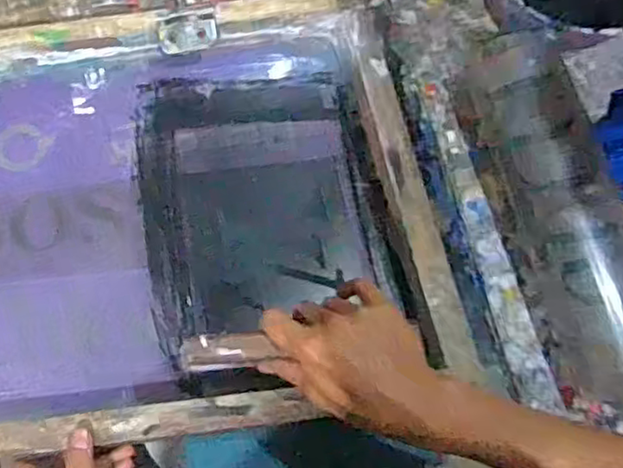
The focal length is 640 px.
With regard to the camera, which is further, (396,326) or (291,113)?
(291,113)

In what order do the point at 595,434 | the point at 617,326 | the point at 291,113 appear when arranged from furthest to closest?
the point at 291,113 → the point at 617,326 → the point at 595,434

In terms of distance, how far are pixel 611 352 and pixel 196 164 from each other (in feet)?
1.401

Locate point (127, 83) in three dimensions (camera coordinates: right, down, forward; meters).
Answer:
(-0.204, -0.166, 0.687)

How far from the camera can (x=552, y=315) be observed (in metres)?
0.676

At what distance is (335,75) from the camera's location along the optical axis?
0.741m

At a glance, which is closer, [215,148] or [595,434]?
[595,434]

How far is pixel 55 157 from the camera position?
0.650 m

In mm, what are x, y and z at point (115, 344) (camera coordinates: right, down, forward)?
(-186, 105, 582)

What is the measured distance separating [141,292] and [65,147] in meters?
0.186

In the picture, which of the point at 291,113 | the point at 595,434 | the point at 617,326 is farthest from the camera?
the point at 291,113

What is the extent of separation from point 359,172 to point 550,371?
26.0 cm

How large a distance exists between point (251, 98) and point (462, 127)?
0.748 ft

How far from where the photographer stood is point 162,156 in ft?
2.192

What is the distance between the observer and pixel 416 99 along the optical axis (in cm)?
76.7

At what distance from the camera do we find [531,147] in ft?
2.258

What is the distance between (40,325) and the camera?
0.577 meters

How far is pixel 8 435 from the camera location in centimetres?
50.2

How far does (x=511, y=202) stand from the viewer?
707mm

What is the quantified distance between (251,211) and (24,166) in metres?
0.247

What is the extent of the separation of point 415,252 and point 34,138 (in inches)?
16.05

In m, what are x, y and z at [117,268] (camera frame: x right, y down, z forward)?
(-0.194, 0.035, 0.613)
